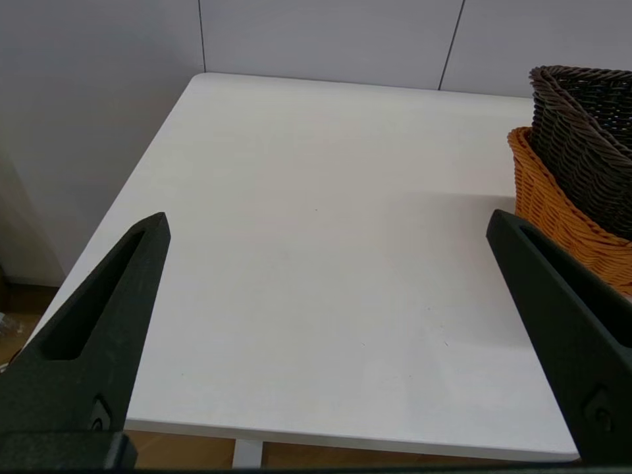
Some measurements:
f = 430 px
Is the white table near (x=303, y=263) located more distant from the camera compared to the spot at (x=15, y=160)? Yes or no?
no
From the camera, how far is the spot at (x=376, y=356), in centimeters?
33.3 cm
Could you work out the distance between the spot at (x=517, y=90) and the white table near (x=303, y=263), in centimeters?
57.6 cm
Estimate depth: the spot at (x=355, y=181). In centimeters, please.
50.9 cm
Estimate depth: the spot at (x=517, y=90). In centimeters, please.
75.0 cm
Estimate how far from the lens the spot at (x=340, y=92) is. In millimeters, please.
695 mm
